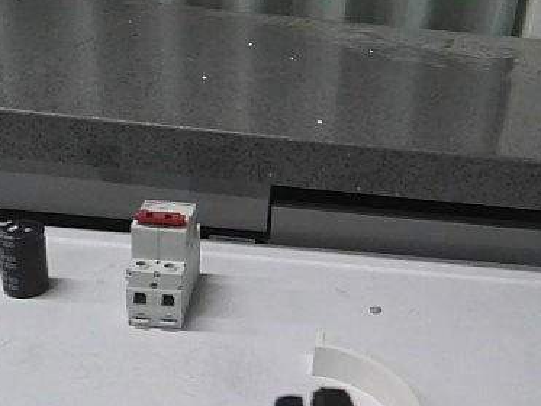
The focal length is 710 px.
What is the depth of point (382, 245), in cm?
59.7
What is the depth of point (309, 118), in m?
0.59
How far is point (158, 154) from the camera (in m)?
0.55
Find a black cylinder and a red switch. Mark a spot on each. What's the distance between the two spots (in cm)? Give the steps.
Black cylinder: at (23, 257), depth ≈ 46.9 cm
Red switch: at (160, 263), depth ≈ 45.7 cm
Difference in the image plane ≈ 9.1 cm
Depth difference = 46.9 − 45.7 = 1.2 cm
Distance = √(difference in the image plane² + depth difference²) = √(9.1² + 1.2²) = 9.2 cm
